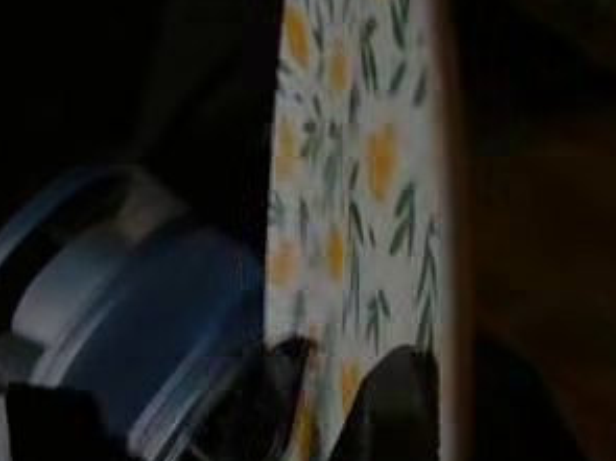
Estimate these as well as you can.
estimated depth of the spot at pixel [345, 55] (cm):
16.2
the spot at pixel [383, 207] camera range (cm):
14.2
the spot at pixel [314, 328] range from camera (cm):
22.4
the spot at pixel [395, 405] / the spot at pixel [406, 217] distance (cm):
5.0
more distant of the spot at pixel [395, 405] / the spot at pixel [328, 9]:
spot at pixel [328, 9]
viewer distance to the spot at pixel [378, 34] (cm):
14.0
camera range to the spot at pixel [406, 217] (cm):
12.9
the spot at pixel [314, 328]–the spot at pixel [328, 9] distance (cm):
8.7
